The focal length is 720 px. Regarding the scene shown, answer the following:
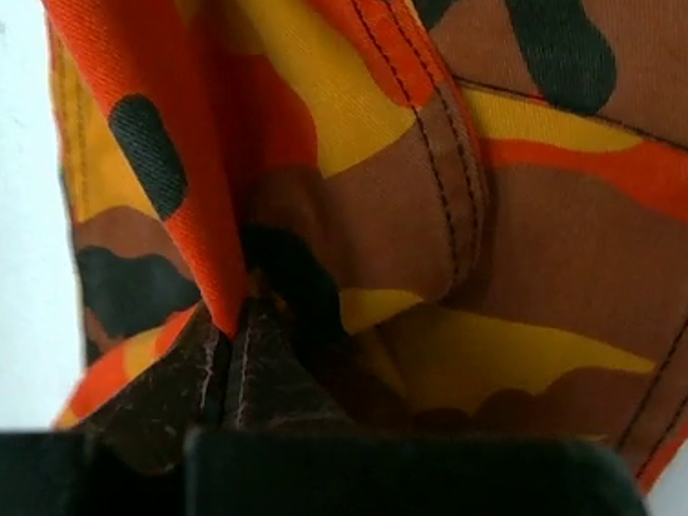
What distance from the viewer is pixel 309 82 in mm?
159

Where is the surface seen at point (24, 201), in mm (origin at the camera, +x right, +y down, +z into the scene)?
(-119, -21, 256)

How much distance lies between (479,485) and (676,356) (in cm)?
13.0

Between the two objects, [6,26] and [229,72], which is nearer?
[229,72]

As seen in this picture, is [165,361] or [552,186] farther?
[552,186]

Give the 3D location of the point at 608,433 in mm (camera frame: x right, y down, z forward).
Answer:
(57, 38, 162)

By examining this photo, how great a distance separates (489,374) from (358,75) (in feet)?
0.249

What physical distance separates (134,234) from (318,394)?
141 millimetres

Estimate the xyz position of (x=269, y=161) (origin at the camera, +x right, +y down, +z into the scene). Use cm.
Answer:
(-1.8, -2.3, 16.8)

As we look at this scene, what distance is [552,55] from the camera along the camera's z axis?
0.143 meters

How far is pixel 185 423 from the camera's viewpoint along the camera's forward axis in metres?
0.083

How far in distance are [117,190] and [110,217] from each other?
0.42 inches

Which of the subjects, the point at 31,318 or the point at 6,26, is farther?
the point at 31,318

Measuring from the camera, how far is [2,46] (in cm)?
23.2

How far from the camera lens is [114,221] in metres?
0.221

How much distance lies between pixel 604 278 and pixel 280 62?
0.275ft

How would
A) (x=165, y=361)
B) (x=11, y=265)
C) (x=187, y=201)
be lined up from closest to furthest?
(x=165, y=361)
(x=187, y=201)
(x=11, y=265)

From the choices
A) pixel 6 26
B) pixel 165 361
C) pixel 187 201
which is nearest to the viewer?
pixel 165 361

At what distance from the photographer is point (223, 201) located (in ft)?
0.468

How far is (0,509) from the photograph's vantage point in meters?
0.032

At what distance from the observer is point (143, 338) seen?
227 mm

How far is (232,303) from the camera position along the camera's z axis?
5.26 inches

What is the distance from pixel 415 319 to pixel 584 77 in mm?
68
